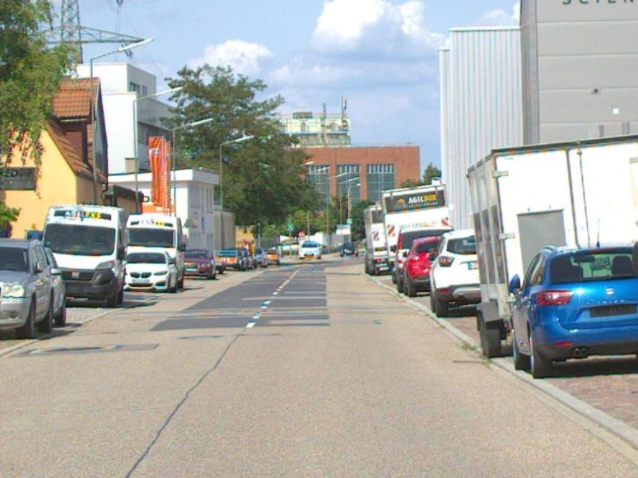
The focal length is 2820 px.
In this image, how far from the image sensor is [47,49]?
76.6 m

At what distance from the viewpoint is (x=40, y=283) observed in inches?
1881

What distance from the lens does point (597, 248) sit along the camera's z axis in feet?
100

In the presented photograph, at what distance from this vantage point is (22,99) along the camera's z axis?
249 feet

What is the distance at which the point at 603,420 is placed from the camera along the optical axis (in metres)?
22.9

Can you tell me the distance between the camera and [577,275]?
30.2 metres

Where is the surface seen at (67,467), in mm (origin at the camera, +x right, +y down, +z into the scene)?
(-1691, 1528, 18919)

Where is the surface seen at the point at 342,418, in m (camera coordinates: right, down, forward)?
(0.20, 1.49, 23.60)

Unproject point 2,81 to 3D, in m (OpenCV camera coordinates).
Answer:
(-8.62, -4.27, 77.11)

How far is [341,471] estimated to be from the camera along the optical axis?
59.6 feet

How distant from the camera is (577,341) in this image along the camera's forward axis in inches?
1164

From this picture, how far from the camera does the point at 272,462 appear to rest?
19.0 metres

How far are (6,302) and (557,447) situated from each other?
2830cm
